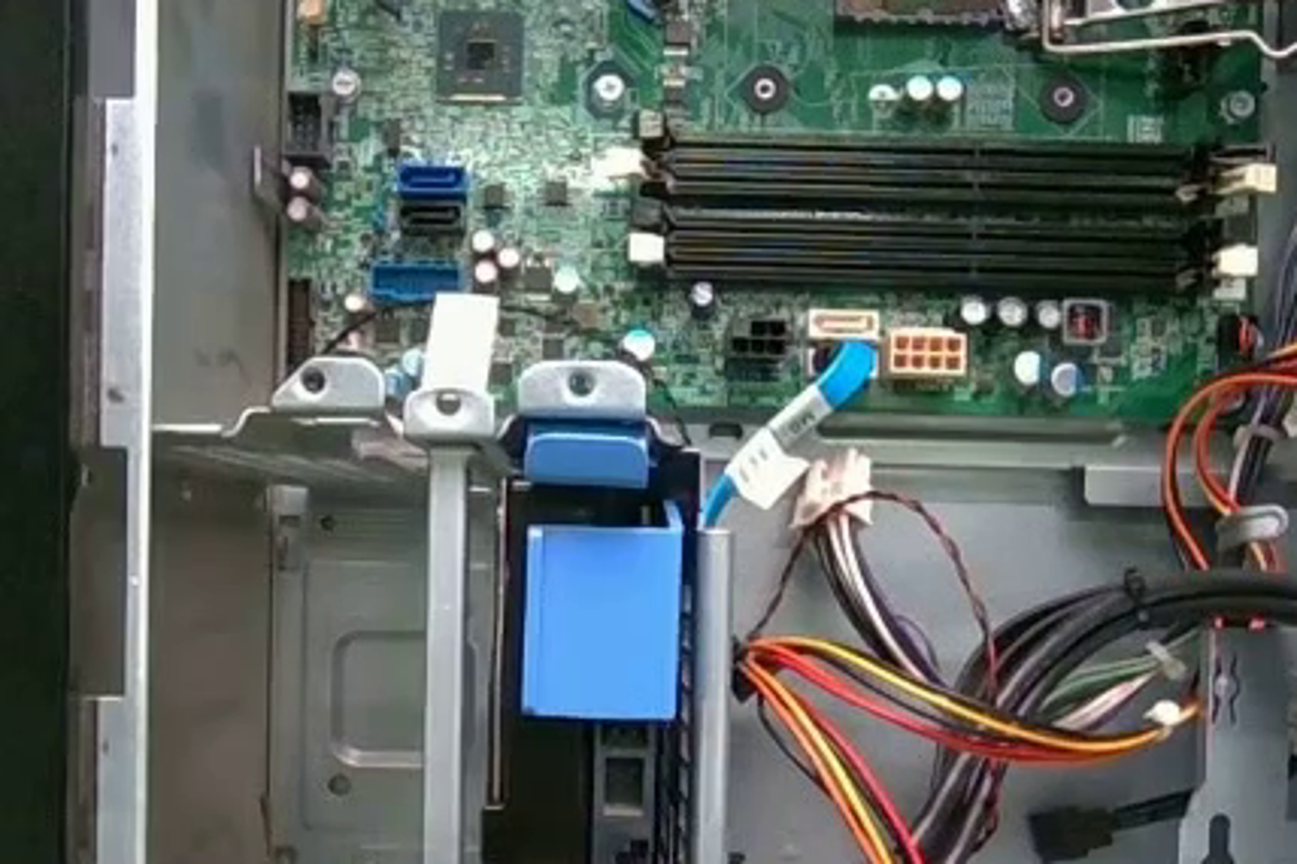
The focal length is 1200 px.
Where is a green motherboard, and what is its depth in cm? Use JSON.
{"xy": [710, 46], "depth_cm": 29.9}
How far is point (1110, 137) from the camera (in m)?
0.30
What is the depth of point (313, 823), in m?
0.32
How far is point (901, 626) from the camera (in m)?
0.28
